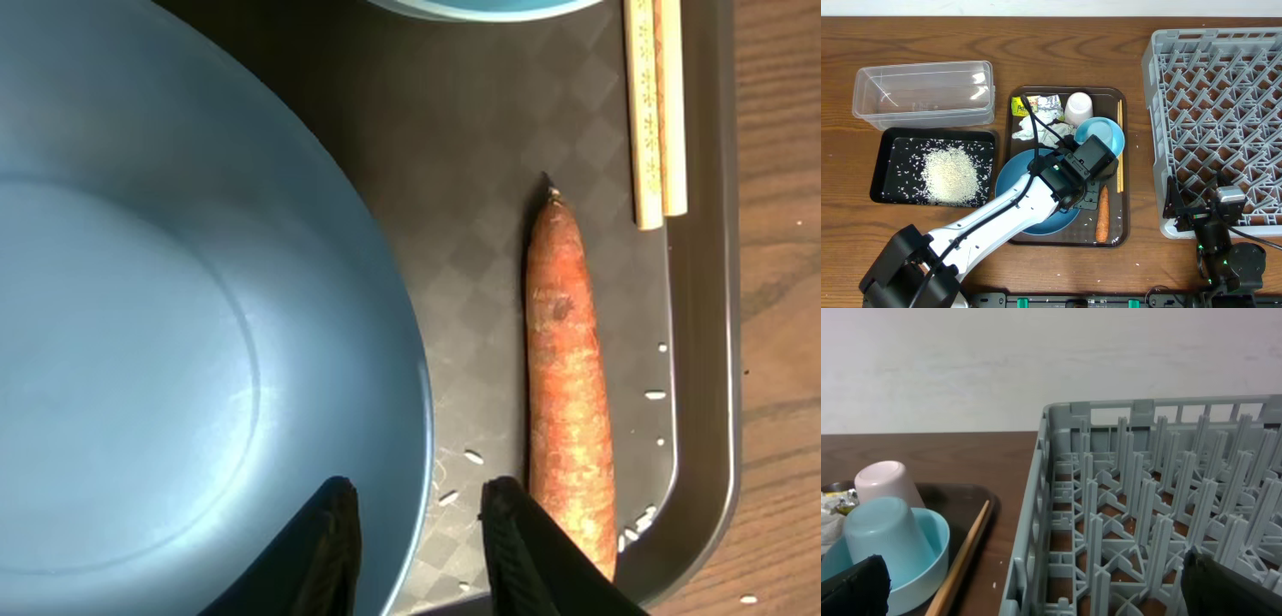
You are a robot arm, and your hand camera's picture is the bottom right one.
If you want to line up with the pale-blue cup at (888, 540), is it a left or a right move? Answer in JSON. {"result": "left"}
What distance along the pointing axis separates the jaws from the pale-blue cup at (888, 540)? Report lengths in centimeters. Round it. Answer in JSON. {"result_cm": 13}
